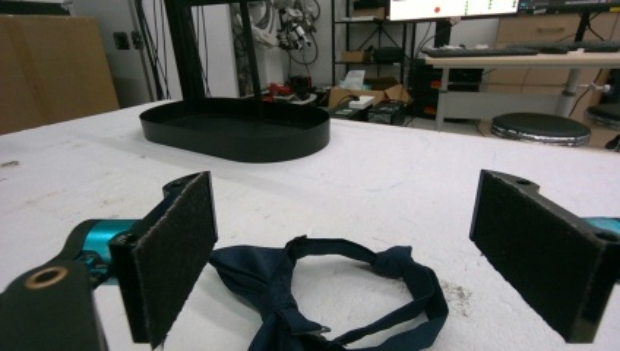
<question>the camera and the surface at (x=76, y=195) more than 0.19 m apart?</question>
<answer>Yes</answer>
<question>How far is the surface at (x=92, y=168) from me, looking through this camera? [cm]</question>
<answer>35.6</answer>
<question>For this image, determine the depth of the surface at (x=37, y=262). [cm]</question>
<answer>20.9</answer>
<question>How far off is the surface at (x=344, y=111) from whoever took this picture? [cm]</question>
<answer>174.2</answer>
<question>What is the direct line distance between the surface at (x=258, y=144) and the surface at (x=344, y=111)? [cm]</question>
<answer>145.2</answer>
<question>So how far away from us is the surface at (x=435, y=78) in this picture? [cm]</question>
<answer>263.2</answer>
